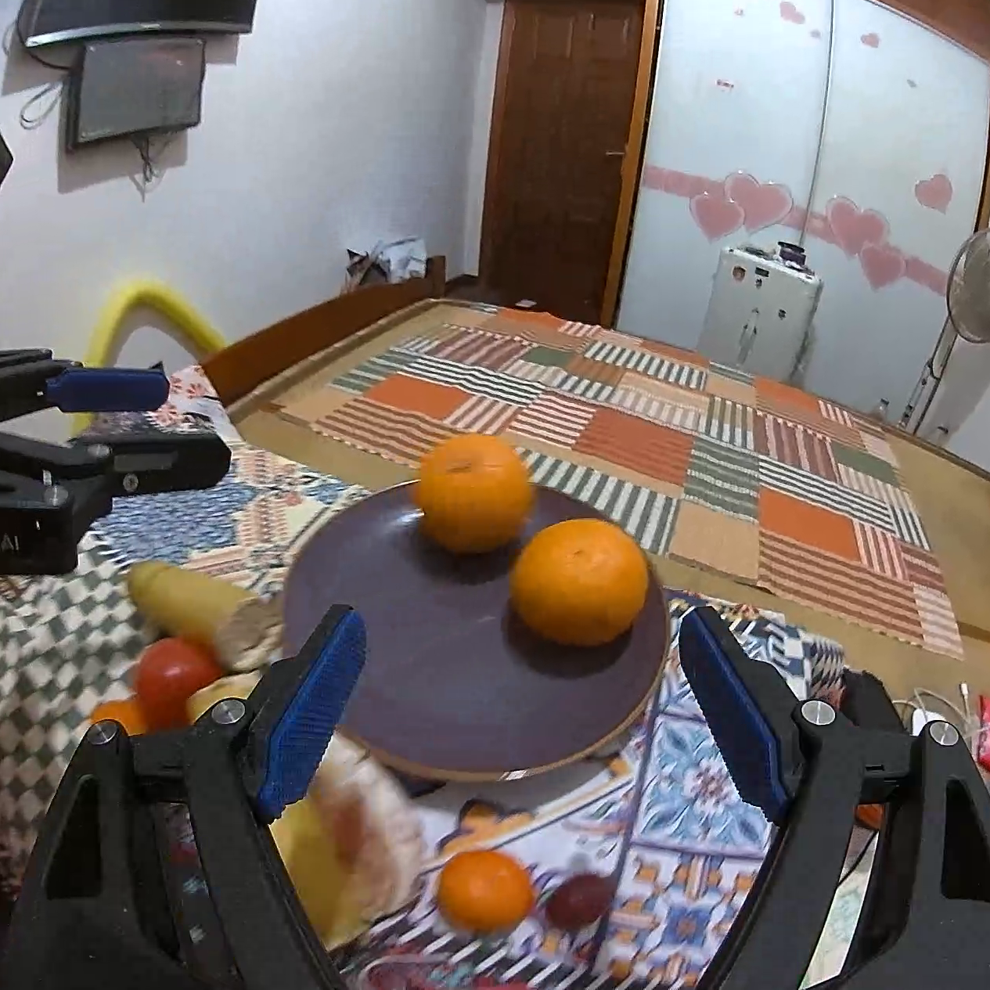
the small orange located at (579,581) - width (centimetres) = 6
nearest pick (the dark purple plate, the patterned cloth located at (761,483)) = dark purple plate
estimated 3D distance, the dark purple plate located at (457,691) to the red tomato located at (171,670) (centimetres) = 13
